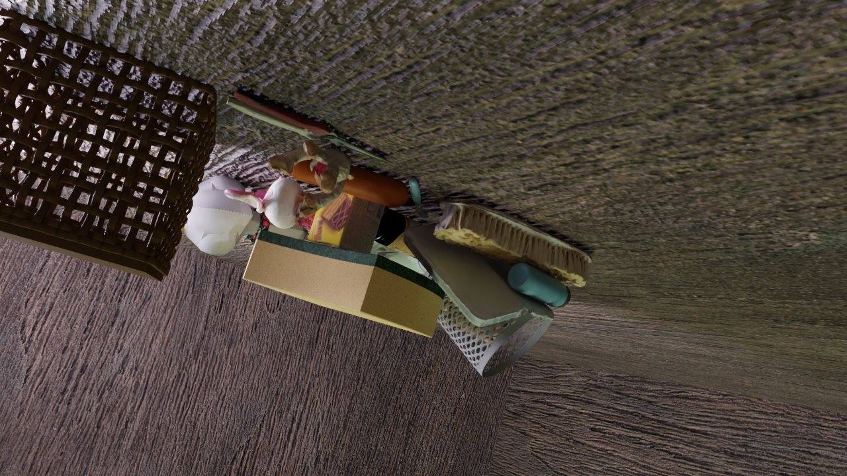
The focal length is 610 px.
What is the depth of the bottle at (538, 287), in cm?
88.2
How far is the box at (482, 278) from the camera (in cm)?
90.2
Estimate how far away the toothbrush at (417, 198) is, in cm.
86.3
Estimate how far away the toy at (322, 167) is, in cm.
74.5
